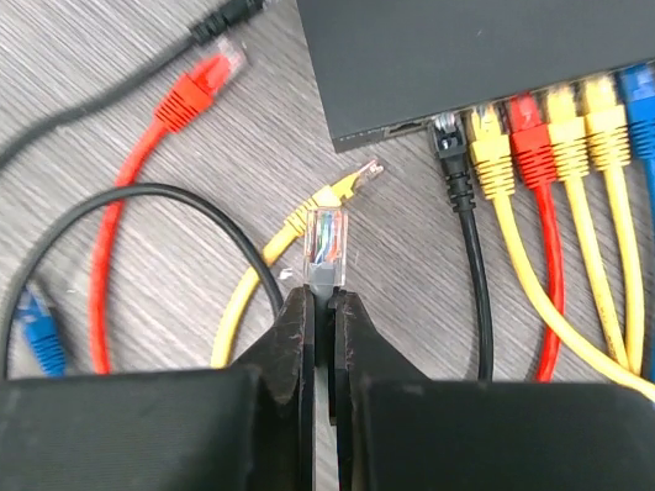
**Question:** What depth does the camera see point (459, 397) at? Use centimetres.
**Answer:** 3.3 centimetres

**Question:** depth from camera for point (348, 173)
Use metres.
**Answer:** 0.194 metres

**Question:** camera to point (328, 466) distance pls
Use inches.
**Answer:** 7.7 inches

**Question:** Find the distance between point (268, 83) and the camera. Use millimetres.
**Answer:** 198 millimetres

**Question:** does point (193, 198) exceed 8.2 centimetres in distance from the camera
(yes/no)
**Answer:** Yes

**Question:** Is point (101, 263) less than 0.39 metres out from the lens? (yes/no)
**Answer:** Yes

